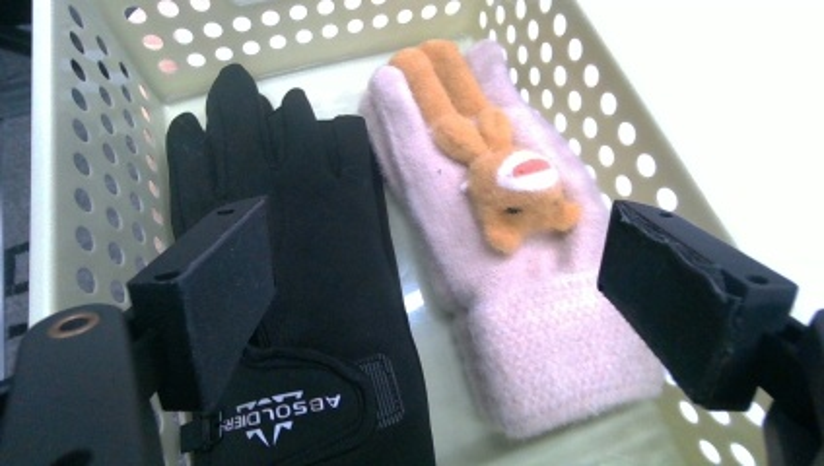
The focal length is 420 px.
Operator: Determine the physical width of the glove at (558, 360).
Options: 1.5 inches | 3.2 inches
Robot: 3.2 inches
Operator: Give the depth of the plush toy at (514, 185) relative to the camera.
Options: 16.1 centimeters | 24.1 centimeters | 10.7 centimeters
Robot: 16.1 centimeters
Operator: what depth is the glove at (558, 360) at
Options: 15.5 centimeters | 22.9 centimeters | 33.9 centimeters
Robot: 15.5 centimeters
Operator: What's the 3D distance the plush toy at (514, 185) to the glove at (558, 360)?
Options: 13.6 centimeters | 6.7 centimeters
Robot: 6.7 centimeters
